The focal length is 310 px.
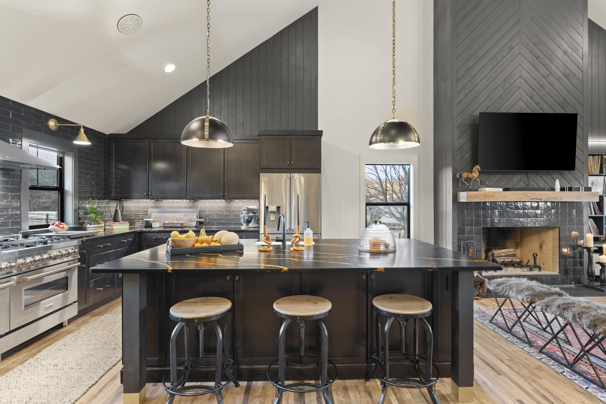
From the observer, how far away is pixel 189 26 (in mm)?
3906

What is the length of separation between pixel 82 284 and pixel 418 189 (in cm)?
488

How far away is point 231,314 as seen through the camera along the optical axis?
2.35 meters

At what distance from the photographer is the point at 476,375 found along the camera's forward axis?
2455 millimetres

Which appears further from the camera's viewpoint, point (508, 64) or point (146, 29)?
point (508, 64)

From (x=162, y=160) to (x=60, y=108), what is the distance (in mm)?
1462

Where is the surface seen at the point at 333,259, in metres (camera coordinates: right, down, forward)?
(0.22, 0.41, 2.23)

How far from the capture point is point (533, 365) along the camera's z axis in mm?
2602

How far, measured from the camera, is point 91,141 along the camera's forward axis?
4637 millimetres

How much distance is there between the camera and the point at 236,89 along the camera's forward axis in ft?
17.3

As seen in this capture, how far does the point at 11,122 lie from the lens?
11.0 ft

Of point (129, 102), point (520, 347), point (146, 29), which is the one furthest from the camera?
point (129, 102)

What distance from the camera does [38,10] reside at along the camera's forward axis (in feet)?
8.80

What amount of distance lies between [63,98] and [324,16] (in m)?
4.01

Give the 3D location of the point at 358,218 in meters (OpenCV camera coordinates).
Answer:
(0.92, 0.27, 5.16)

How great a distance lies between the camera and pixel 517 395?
7.16ft

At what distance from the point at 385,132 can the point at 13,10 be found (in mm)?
3243

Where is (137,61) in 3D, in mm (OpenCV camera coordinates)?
(-2091, -1781, 3953)

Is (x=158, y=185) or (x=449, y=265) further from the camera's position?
(x=158, y=185)

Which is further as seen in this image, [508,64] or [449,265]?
[508,64]

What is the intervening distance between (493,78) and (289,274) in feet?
14.9

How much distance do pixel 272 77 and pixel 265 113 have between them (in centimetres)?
62

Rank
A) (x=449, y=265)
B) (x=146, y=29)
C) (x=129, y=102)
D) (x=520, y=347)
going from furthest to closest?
(x=129, y=102) > (x=146, y=29) > (x=520, y=347) > (x=449, y=265)
